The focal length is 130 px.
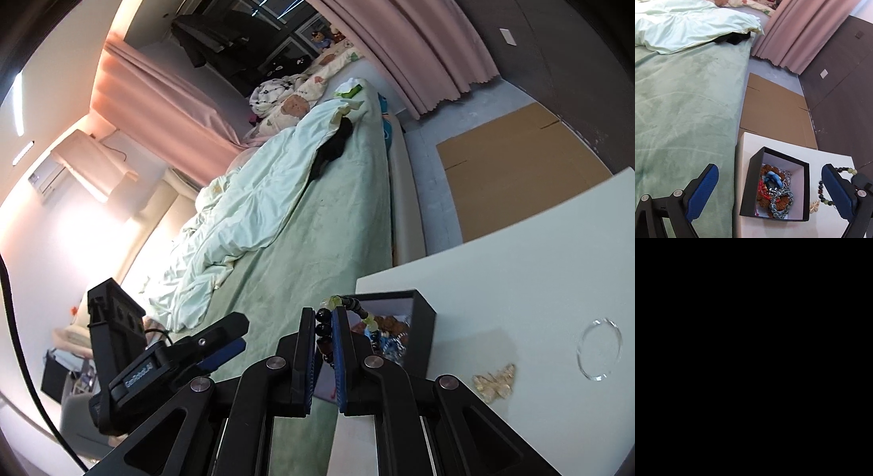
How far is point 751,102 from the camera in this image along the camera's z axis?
3.435 feet

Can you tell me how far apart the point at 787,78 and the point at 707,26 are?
4.217ft

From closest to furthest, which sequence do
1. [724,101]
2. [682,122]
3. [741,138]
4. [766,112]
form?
[682,122] → [741,138] → [724,101] → [766,112]

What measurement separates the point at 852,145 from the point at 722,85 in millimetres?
889

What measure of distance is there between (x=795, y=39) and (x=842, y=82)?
2.343ft

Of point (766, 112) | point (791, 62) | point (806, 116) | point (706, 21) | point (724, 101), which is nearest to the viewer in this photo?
point (724, 101)

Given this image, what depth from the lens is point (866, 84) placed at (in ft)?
2.355

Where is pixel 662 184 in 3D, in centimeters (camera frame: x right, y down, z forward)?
(-15.3, 10.1, 16.2)

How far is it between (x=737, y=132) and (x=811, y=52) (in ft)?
5.040

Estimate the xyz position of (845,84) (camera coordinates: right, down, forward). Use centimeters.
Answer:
(76.9, -30.8, 93.0)

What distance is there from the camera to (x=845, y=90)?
2.993ft

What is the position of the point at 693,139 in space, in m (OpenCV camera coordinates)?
(-0.116, 0.037, 0.234)

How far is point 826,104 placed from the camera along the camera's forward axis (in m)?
1.097

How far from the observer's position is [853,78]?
0.846 m

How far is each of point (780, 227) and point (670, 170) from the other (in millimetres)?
226

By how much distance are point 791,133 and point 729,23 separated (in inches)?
34.35

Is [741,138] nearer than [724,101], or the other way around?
[741,138]

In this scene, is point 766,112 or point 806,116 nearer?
point 766,112

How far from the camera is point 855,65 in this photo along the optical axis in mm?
836

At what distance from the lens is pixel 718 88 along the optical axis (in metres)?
0.347

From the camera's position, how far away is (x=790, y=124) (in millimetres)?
1071

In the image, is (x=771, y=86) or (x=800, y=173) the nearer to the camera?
(x=800, y=173)

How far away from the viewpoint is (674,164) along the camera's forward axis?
19.0cm
